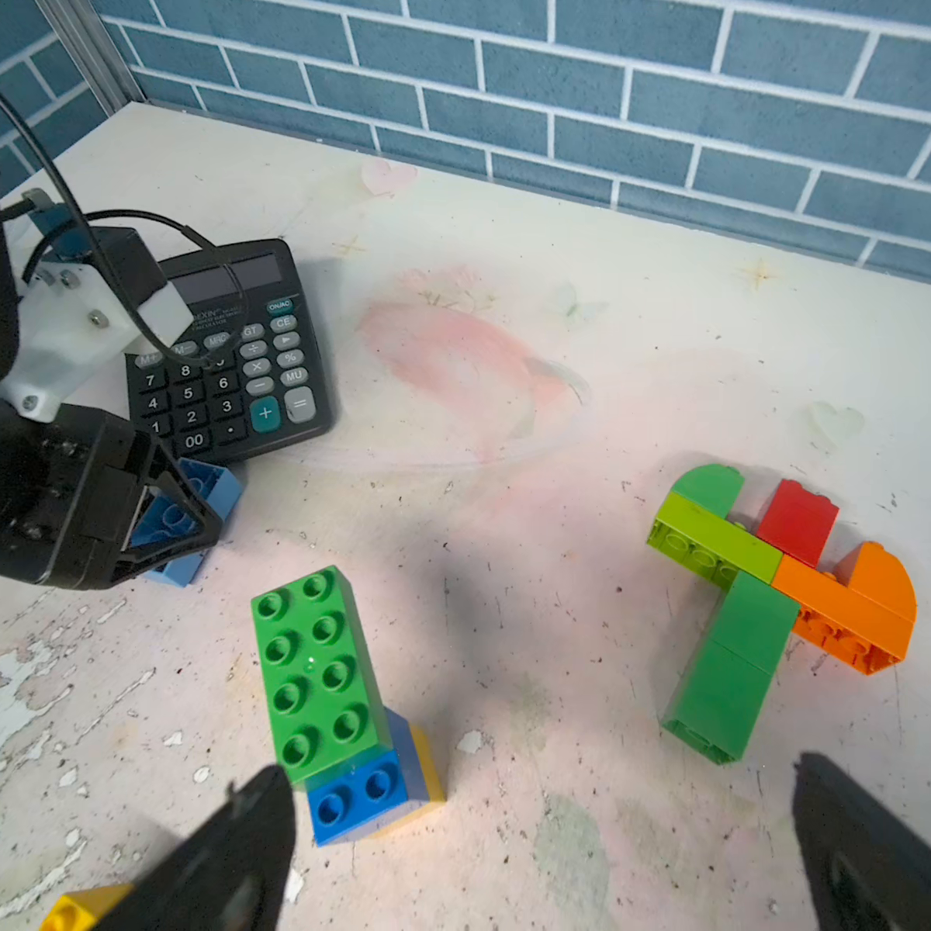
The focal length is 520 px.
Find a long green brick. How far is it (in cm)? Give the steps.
Location: (329, 722)
Edge pixels: (290, 584), (339, 765)
Apparent span = √((339 - 290)² + (765 - 584)²) = 188 px
Actual span ≈ 6.3 cm
Depth = focal length · actual span / apparent span = 520 · 6.3 / 188 = 17.4 cm
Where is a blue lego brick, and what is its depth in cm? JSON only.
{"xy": [163, 525], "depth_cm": 27.8}
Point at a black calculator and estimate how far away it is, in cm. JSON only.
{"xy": [236, 409], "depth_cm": 34.0}
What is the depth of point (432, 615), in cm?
29.2
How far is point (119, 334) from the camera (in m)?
0.209
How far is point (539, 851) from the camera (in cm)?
23.8
